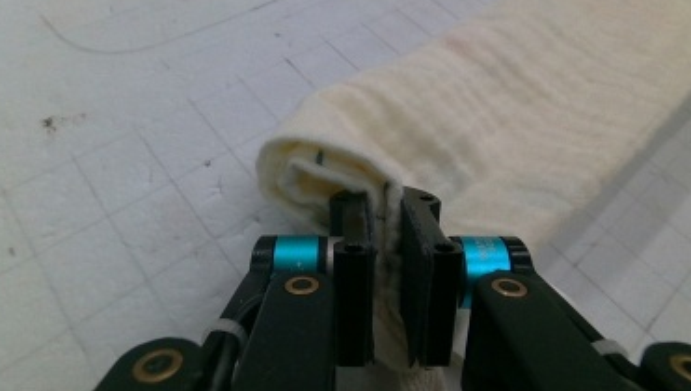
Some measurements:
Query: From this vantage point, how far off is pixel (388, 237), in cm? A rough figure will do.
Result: 9 cm
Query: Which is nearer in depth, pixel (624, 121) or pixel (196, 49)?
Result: Pixel (624, 121)
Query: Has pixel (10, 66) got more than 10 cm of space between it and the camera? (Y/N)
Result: Y
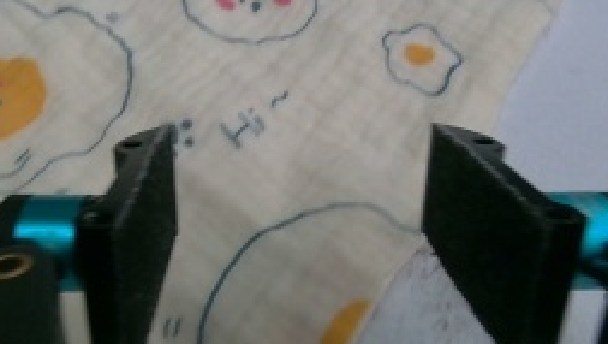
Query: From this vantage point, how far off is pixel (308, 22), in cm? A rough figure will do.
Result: 19 cm
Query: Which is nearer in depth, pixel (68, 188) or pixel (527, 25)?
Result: Pixel (68, 188)
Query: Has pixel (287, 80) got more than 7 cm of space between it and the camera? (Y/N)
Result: Y
